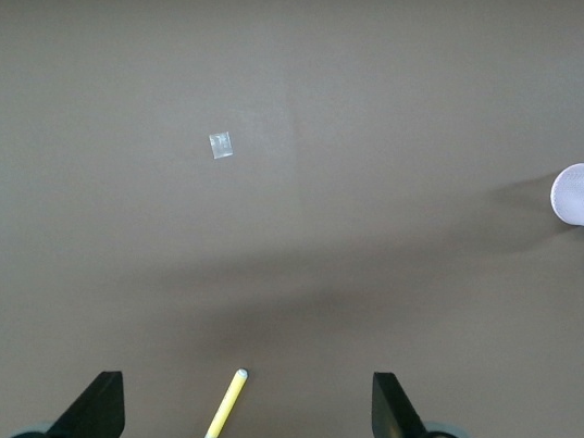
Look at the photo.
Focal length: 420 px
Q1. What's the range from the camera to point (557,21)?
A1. 0.541 meters

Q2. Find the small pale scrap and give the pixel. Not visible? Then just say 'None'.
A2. (220,147)

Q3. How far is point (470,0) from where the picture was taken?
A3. 0.531 meters

